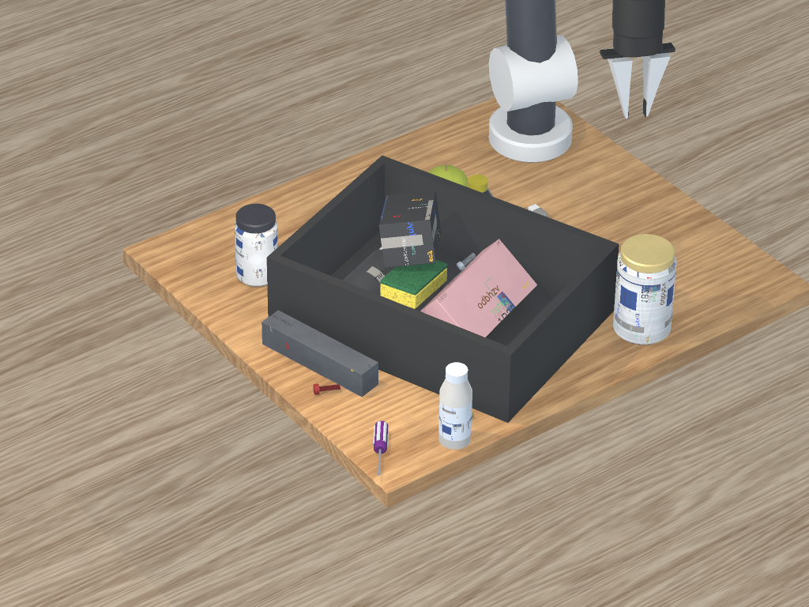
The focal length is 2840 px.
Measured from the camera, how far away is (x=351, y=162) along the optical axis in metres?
4.384

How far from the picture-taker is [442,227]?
13.718 feet

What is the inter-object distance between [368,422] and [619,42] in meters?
0.630

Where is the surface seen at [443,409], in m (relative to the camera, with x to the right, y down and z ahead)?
(0.053, 0.142, 3.817)

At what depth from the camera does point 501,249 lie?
13.353 ft

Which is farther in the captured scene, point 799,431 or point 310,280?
point 799,431

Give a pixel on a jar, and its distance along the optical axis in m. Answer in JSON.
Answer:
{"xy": [645, 289], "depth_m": 3.967}

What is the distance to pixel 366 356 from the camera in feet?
12.931

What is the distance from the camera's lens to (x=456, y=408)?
12.488 feet

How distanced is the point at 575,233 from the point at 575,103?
6.637 ft

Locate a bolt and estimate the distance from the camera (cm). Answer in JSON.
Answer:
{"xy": [325, 388], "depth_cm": 393.6}

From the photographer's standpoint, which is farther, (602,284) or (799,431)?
(799,431)

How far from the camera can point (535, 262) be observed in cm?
411.4

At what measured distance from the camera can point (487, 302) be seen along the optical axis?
4.015 metres

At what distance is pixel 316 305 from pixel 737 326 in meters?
0.610

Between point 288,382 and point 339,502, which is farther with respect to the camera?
point 339,502

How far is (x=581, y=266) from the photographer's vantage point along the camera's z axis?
4068mm

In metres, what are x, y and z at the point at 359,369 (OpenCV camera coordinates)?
(-0.063, 0.091, 3.919)

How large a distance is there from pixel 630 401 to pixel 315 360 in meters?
1.405
